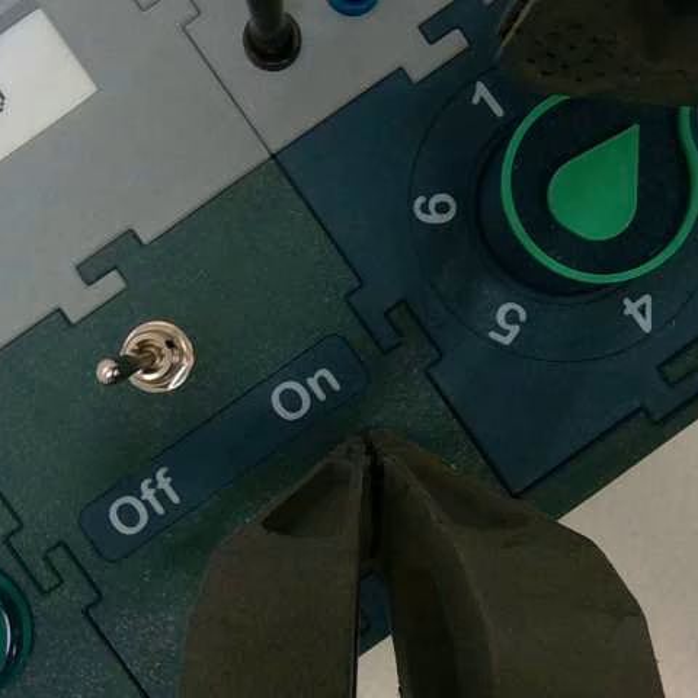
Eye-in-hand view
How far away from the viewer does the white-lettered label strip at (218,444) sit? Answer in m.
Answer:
0.150 meters
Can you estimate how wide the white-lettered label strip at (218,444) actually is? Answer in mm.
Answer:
15 millimeters
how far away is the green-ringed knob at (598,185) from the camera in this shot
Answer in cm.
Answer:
12.8 centimeters
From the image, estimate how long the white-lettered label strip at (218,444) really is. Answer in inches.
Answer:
3.0 inches
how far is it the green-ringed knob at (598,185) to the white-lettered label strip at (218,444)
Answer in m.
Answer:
0.101 meters
